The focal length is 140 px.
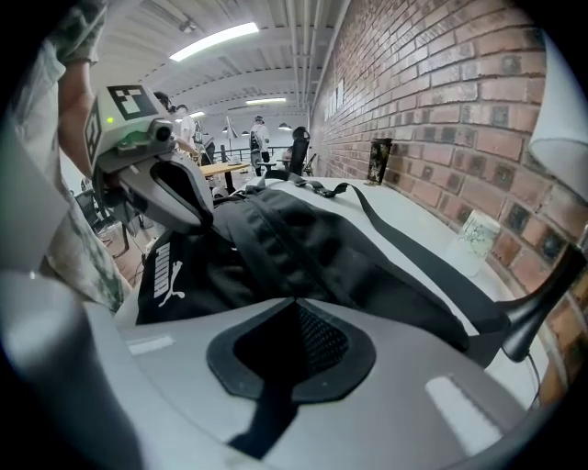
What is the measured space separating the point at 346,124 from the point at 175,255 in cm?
139.4

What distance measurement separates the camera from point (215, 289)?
0.314 feet

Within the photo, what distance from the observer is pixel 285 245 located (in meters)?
0.12

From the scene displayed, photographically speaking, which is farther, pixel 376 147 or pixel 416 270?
pixel 376 147

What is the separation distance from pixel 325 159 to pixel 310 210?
7.143 feet

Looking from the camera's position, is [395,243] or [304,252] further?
[395,243]

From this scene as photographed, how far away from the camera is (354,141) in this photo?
0.86 metres

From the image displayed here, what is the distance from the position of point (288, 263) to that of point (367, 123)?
0.95 meters

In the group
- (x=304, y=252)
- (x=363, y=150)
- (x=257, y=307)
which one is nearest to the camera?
(x=257, y=307)

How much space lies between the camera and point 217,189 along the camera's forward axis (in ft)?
6.23

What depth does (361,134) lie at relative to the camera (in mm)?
726

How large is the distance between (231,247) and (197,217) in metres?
0.05

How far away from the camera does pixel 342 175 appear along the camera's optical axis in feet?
3.95

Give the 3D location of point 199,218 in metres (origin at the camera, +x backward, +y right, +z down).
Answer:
(-0.122, -0.095, -0.014)

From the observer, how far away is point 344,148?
1070 mm

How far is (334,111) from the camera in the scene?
1282 millimetres

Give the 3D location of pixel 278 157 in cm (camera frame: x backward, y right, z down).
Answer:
(-208.0, -26.3, -123.0)

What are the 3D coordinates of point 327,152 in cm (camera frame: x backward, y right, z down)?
(-183.5, 47.4, -117.5)

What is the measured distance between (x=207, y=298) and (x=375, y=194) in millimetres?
501

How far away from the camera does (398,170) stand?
1.452 ft

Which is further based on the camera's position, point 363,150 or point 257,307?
point 363,150

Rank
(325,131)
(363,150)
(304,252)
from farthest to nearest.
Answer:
(325,131)
(363,150)
(304,252)

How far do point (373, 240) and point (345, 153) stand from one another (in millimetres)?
1155
